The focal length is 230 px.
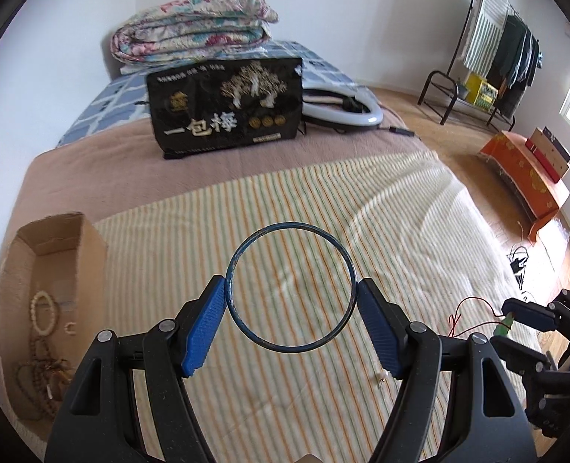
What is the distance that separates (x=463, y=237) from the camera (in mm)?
290

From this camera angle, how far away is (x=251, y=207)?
0.928 feet

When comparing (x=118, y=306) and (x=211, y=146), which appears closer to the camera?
(x=118, y=306)

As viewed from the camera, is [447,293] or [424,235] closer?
[447,293]

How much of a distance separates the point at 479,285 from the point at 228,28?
1171 mm

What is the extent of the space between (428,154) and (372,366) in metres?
0.427

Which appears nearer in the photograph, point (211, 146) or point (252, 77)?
point (252, 77)

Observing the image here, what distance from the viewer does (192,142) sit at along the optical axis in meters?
0.318

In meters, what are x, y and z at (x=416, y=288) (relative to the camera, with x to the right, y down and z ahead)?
(0.158, 0.070, 0.240)

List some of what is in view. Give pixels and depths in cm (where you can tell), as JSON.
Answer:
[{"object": "folded quilt", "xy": [193, 27]}, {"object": "orange box", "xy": [525, 176]}, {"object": "striped blanket", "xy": [290, 195], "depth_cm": 29.9}, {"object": "cardboard box", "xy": [90, 236]}, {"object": "ring light", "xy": [346, 106]}, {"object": "clothes rack", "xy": [495, 53]}]

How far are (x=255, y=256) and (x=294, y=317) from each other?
0.254 ft

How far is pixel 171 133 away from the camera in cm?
29.2

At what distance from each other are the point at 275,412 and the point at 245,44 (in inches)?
46.31

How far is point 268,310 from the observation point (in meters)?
0.216

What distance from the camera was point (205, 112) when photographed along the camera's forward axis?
291 mm

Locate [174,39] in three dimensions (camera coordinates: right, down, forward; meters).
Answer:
(-0.476, -0.799, 0.628)

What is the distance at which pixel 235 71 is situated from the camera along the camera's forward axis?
10.24 inches

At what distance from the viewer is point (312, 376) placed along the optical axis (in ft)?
0.597
